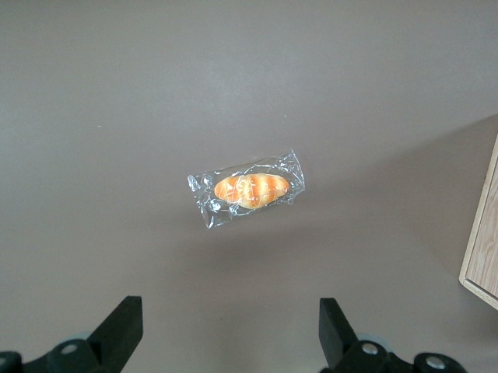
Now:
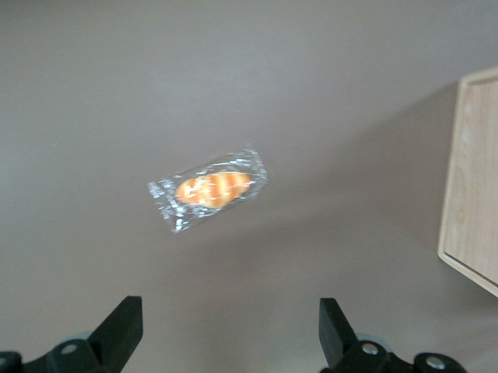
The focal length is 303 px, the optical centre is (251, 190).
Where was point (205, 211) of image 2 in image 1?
[239, 210]
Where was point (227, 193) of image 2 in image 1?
[265, 196]
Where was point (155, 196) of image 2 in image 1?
[193, 189]
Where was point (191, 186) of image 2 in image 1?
[231, 184]
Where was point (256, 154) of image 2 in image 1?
[298, 160]
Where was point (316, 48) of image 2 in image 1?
[369, 65]
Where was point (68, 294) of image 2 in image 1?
[91, 276]
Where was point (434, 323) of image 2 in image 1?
[447, 347]
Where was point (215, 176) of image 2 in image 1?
[256, 177]
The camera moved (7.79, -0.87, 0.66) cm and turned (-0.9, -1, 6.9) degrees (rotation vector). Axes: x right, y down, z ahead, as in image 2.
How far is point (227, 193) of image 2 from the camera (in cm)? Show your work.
In image 1: (265, 196)
Lens distortion: small
With the camera's turn undone = (265, 196) rotated by (0.9, 1, -6.9) degrees = (271, 189)
Shift in x = 271 - 227 = 44 px
Pixels from centre = 271 - 251 = 20 px
Depth = (focal length * move right - pixels from centre * move ahead) / shift = (303 * 7.79 - 20 * 0.66) / 44 = (2360.37 - 13.2) / 44 = 2347.17 / 44 = 53.3 cm
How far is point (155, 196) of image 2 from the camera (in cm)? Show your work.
In image 1: (193, 189)
Lens distortion: small
With the camera's turn undone = (193, 189) rotated by (0.9, 1, -6.9) degrees = (198, 191)
Shift in x = 198 - 155 = 43 px
Pixels from centre = 198 - 251 = -53 px
Depth = (focal length * move right - pixels from centre * move ahead) / shift = (303 * 7.79 - (-53) * 0.66) / 43 = (2360.37 - (-34.98)) / 43 = 2395.35 / 43 = 55.7 cm
